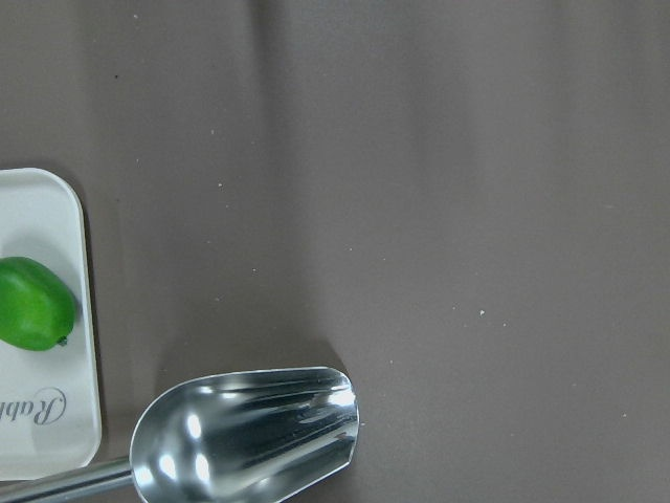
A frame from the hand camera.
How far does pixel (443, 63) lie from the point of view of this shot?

Approximately 328 mm.

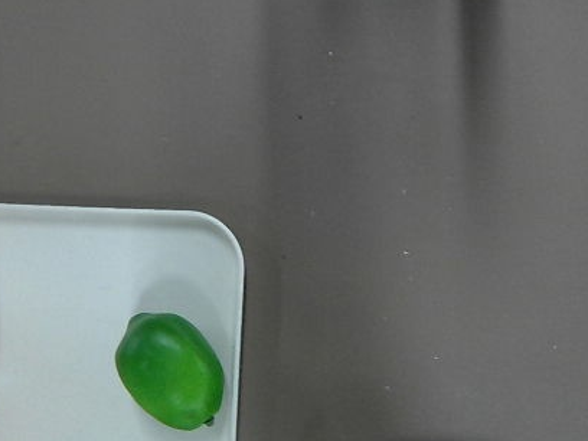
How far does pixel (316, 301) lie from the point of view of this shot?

Approximately 406 mm.

